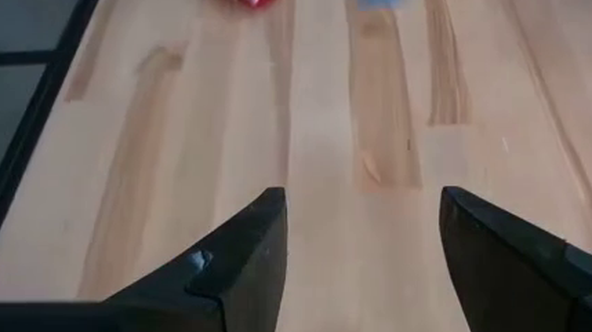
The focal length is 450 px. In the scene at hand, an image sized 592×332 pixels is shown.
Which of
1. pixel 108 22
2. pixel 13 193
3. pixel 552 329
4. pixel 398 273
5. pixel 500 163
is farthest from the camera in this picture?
pixel 108 22

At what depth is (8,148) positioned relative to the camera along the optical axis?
34.1 cm

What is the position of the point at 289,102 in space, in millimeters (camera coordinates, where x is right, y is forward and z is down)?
(-5, 331, -47)

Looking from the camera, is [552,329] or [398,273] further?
[398,273]

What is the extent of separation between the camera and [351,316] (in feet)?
0.812

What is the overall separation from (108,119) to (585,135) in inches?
13.30

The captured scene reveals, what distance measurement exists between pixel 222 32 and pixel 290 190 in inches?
6.58

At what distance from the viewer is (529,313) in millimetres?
69

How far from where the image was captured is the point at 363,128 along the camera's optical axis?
1.015 ft

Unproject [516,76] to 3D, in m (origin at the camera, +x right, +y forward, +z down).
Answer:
(0.163, 0.315, -0.066)

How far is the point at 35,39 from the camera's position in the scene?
0.415 metres

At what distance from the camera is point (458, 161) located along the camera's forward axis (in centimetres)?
28.6

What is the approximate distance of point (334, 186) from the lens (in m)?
0.289

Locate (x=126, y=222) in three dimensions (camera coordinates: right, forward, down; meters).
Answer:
(-0.107, 0.296, 0.035)

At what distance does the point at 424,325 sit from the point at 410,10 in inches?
9.93

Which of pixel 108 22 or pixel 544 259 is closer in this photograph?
pixel 544 259

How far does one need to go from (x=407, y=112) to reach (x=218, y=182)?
13.9cm

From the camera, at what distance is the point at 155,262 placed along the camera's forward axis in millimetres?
279

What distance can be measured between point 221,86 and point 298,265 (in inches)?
6.13

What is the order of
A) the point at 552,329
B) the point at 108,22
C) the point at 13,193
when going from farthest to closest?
the point at 108,22 → the point at 13,193 → the point at 552,329

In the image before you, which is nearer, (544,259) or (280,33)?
(544,259)

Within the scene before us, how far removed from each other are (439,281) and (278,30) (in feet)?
0.774

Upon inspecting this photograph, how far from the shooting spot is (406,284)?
0.826 ft
